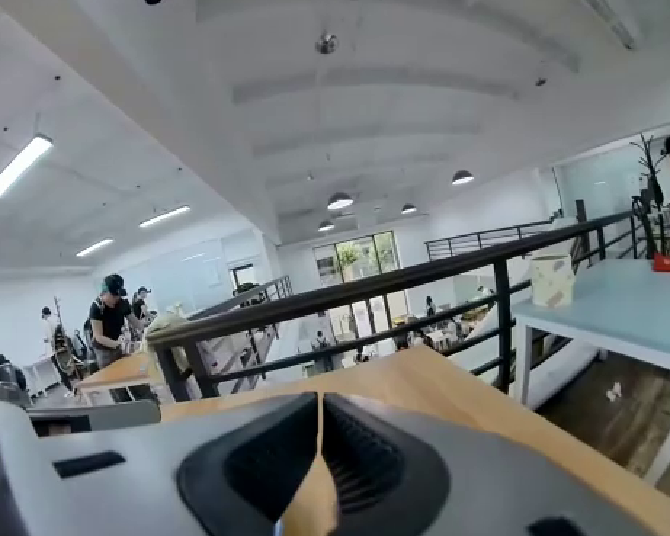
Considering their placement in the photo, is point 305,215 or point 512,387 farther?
point 305,215

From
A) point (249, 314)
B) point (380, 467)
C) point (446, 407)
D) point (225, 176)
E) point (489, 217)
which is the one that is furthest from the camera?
point (489, 217)

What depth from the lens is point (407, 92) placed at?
3039mm

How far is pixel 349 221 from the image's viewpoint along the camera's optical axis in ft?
23.135

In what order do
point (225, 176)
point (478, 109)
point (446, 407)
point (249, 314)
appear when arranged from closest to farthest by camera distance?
point (446, 407) → point (249, 314) → point (225, 176) → point (478, 109)

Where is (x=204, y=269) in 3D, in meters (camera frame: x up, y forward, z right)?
(0.005, 4.656, -3.071)

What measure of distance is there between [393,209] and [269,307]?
7.111 m

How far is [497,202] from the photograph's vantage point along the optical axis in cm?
463.9

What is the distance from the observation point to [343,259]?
690.0 cm

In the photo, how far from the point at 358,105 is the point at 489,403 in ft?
13.587

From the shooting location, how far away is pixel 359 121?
3.646m

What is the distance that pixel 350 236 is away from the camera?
705.2 centimetres

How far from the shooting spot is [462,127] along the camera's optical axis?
4072 mm

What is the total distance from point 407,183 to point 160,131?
648.5 centimetres

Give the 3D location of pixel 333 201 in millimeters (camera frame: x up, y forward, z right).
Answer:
(1269, 4088, -21)

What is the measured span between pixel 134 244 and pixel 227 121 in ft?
13.811

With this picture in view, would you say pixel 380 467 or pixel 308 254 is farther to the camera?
pixel 308 254

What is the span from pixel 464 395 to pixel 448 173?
653.0 centimetres

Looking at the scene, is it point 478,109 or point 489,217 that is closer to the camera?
point 478,109

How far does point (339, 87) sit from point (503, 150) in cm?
373.2

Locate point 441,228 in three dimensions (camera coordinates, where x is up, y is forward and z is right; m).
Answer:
(1.313, 6.828, 3.466)

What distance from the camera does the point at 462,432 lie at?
0.058 m

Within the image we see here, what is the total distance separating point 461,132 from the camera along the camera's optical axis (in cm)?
425.8
